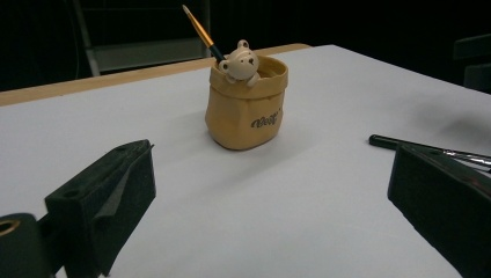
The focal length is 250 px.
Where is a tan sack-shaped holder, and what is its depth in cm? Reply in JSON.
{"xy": [244, 110], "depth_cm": 23.5}
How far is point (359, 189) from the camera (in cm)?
23.0
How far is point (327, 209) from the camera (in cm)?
20.8
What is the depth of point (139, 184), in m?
0.080
